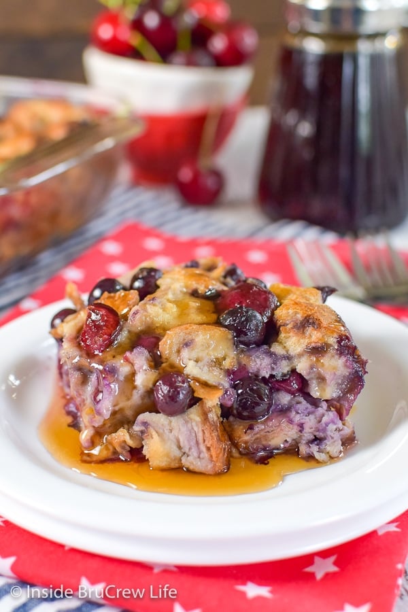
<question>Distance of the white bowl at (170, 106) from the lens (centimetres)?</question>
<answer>The camera is 65.7 cm from the white bowl at (170, 106).</answer>
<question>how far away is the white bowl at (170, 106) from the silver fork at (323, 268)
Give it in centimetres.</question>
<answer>Approximately 17.8 cm.</answer>
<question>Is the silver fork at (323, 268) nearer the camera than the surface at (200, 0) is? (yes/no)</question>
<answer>Yes</answer>
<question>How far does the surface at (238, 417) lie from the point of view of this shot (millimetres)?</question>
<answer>It's about 382 mm away.</answer>
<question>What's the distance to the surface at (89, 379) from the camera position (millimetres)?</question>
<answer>Depth: 385 mm.</answer>
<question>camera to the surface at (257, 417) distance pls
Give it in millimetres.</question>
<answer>The depth is 379 mm.</answer>
